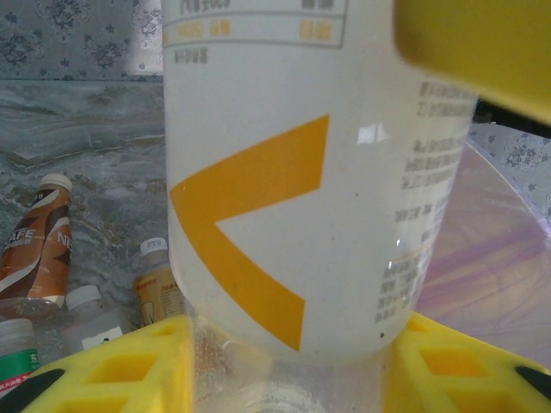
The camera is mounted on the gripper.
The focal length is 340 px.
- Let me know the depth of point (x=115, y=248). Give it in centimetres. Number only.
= 42
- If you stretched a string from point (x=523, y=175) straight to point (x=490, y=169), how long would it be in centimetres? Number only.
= 34
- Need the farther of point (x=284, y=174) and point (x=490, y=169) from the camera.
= point (x=490, y=169)
